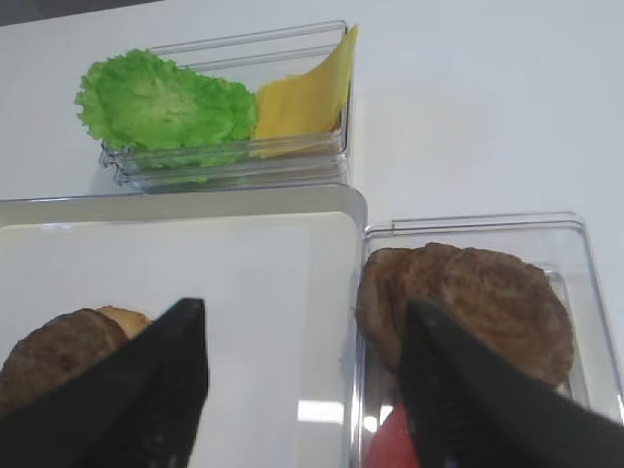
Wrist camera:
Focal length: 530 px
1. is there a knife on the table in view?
No, there's no knife in view.
2. I need to know: is the yellow cheese slices located at (309, 97) over 680 millimeters from the camera? Yes or no?
no
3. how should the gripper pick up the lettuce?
gently, with a light pinch
4. what is distance of the spot at (30, 285) to the camera
about 446 millimeters
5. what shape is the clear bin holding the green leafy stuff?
long, shallow rectangle
